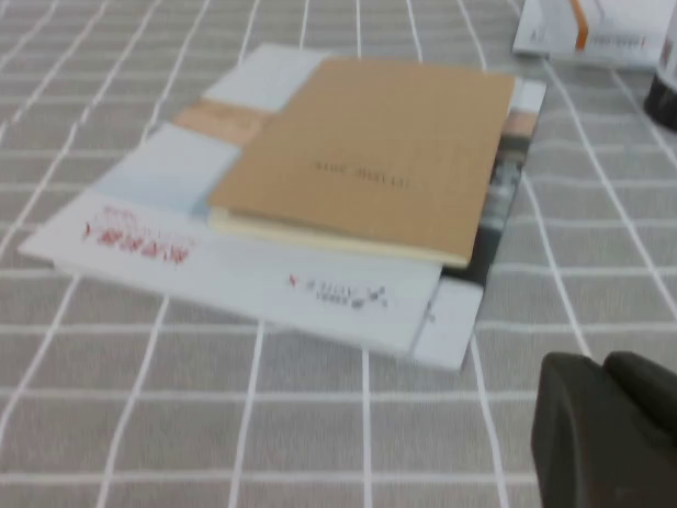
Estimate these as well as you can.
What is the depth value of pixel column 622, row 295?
0.323 m
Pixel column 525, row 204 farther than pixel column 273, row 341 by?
0.077 m
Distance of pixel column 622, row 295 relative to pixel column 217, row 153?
0.252 m
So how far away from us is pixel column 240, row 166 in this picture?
0.395 m
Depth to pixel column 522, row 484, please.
0.247 m
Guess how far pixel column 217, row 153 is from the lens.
0.426 m
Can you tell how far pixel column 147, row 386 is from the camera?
0.286 m
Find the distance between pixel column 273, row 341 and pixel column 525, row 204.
0.171 m
